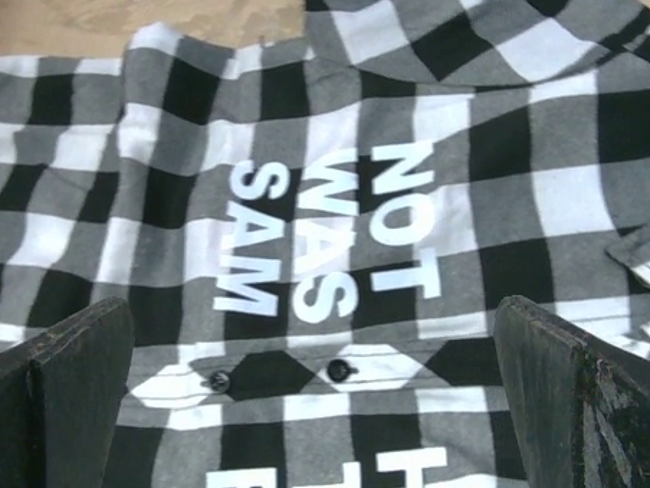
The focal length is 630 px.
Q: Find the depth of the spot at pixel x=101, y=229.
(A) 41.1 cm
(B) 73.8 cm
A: A
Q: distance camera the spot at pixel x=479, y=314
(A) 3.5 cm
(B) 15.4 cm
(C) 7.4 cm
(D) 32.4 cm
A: D
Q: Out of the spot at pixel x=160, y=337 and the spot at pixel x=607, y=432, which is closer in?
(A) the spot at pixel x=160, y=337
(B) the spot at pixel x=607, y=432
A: B
